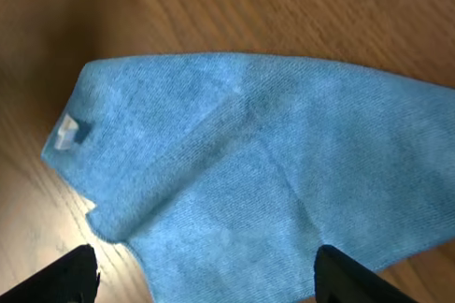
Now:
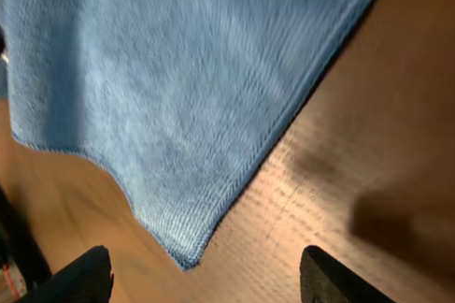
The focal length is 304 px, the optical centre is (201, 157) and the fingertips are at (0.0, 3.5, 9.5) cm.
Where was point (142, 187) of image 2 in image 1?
[177, 289]
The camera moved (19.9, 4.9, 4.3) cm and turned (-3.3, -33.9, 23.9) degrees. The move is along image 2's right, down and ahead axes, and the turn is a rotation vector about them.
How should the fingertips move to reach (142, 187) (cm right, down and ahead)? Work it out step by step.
Same point in image 1: (177, 289)
Lens distortion: small
Without the rotation = (177, 289) rotated by (3.3, 33.9, -23.9) degrees = (432, 249)
Disparity in x = 432 - 142 = 290 px
Pixels from centre = 432 - 201 = 231 px
Depth = (focal length * move right - pixels from centre * move ahead) / disparity = (304 * 19.9 - 231 * 4.3) / 290 = (6049.6 - 993.3) / 290 = 5056.3 / 290 = 17.4 cm
Right of the camera = (x - centre x) * depth / focal length = (142 - 201) * 17.4 / 304 = -3.4 cm
Down from the camera = (y - centre y) * depth / focal length = (187 - 157) * 17.4 / 304 = 1.7 cm
From the fingertips = (right, down, depth) - fingertips = (-3.4, 1.7, 17.4) - (0.0, 3.5, 9.5) = (-3.4, -1.8, 7.9) cm
If I closed now, would that point be between the fingertips? no
